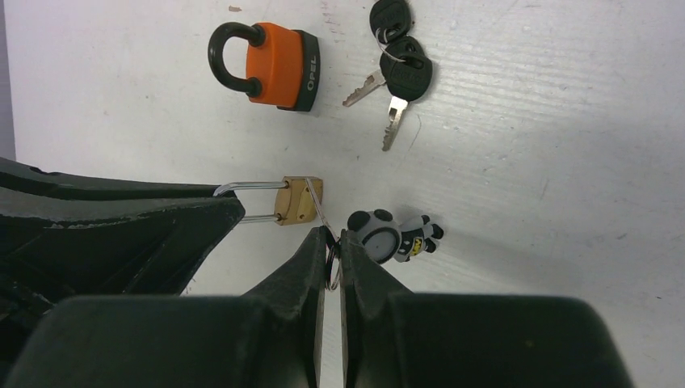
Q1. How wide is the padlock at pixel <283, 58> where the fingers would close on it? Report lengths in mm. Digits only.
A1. 41

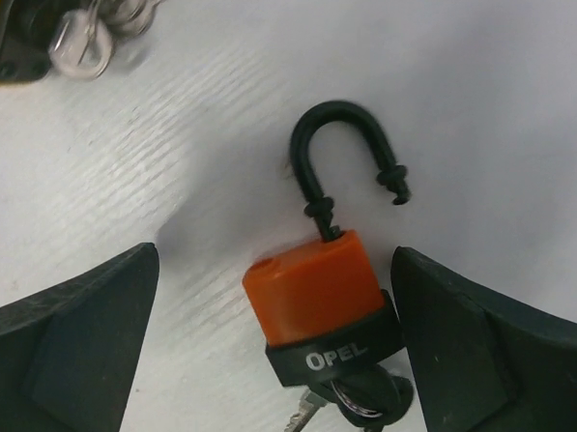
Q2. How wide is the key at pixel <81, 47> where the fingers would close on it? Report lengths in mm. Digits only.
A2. 18

